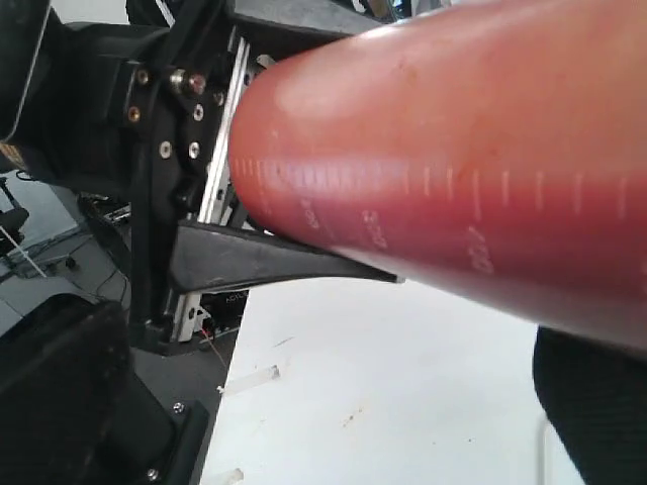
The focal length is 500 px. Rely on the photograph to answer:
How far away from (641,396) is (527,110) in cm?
5.3

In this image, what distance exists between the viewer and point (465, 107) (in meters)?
0.080

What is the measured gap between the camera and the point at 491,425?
35.0cm

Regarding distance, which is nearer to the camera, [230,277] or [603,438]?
[603,438]

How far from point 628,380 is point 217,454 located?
0.412 m

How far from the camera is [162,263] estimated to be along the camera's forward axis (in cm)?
16.4

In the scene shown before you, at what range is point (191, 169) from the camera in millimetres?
166

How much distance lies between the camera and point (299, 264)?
0.466 ft

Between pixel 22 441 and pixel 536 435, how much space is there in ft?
1.081

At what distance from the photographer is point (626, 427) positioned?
88mm

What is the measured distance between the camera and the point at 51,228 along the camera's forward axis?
3.678 meters

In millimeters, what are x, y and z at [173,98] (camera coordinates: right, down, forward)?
(-47, -39, 159)

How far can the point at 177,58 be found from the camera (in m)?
0.156

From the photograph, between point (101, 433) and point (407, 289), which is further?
point (407, 289)

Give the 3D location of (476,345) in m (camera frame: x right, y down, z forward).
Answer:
(0.128, 0.102, 0.416)

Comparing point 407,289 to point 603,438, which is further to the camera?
point 407,289

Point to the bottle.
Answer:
(455, 183)

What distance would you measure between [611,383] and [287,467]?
1.146ft
